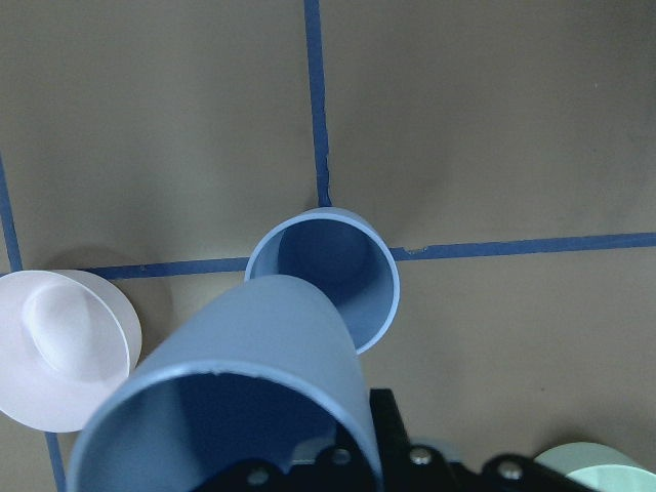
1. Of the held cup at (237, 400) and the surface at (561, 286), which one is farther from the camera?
I'd go with the surface at (561, 286).
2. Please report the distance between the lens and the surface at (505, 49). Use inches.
Close to 12.0 inches.
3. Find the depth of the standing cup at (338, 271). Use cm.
That's 34.1 centimetres.
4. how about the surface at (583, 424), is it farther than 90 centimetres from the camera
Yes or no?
no
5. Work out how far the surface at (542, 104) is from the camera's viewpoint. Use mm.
Somewhere near 309 millimetres.
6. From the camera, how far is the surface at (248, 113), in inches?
Roughly 12.8 inches from the viewpoint.
